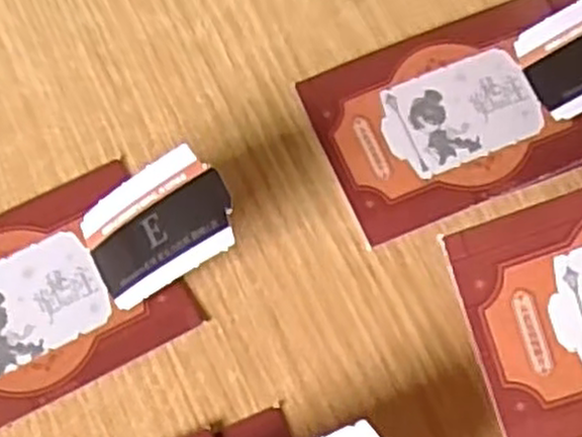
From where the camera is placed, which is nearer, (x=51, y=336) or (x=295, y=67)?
(x=51, y=336)

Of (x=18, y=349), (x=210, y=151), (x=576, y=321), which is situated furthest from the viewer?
(x=210, y=151)

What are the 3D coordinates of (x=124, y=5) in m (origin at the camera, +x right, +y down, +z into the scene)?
(-0.051, -0.065, 0.236)

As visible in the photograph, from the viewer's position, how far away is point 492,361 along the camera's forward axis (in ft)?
0.59

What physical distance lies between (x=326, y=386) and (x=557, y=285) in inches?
2.63

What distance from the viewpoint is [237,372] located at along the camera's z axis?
20.9cm

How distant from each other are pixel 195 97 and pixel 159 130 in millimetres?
15

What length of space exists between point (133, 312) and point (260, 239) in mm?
41

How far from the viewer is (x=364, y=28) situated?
0.802 feet

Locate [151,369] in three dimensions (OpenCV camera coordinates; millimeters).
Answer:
(-38, 41, 206)

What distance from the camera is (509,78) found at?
9.44 inches

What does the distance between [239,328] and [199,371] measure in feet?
0.05

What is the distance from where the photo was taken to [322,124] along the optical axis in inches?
9.12

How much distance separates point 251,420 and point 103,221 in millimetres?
67

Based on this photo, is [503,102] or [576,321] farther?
[503,102]

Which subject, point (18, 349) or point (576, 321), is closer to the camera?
point (576, 321)

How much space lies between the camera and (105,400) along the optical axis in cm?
20.3

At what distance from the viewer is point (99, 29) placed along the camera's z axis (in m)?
0.23

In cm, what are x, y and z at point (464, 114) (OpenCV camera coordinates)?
(5.0, -3.0, 23.5)

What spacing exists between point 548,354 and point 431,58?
0.329ft

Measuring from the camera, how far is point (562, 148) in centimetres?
23.6

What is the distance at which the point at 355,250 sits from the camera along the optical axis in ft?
0.73

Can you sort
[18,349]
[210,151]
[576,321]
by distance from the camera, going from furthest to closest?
[210,151] > [18,349] > [576,321]
